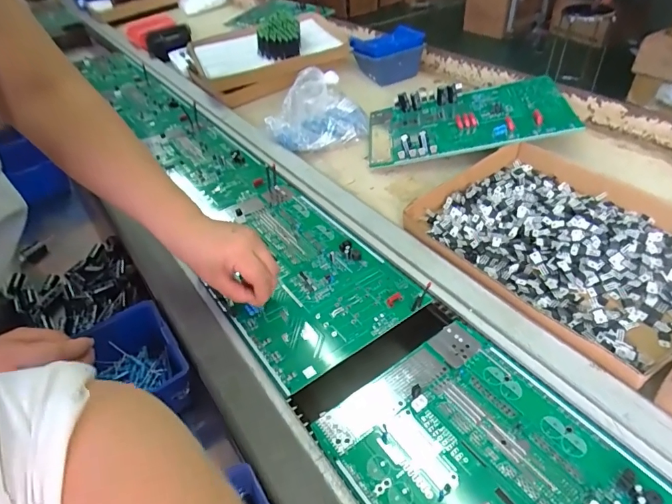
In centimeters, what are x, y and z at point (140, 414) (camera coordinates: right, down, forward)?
(-12.0, 10.1, 27.0)

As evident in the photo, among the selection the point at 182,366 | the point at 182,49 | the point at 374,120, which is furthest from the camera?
the point at 182,49

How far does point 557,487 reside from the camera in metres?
0.31

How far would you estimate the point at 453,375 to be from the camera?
1.273 ft

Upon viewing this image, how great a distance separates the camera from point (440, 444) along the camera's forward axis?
0.34 meters

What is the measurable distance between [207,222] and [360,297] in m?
0.18

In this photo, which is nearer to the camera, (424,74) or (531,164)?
(531,164)

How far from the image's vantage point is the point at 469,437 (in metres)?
0.34

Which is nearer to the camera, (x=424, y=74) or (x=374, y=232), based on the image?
(x=374, y=232)

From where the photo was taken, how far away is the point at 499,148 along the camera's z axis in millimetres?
606

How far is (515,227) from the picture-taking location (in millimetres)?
508

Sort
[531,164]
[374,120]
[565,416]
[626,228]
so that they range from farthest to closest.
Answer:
[374,120] > [531,164] > [626,228] > [565,416]

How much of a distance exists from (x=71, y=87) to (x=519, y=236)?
1.676 feet

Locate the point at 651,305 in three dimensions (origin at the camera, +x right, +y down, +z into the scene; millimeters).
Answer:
(317, 53, 412)

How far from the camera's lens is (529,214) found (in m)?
0.50

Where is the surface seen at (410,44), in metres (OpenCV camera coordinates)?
(0.155, -0.432, 0.878)

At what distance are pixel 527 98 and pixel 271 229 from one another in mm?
465

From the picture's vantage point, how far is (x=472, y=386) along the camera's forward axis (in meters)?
0.38

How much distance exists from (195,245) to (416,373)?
253 mm

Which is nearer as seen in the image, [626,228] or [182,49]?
[626,228]

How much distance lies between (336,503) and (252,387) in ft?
0.41

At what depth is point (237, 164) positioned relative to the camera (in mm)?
743
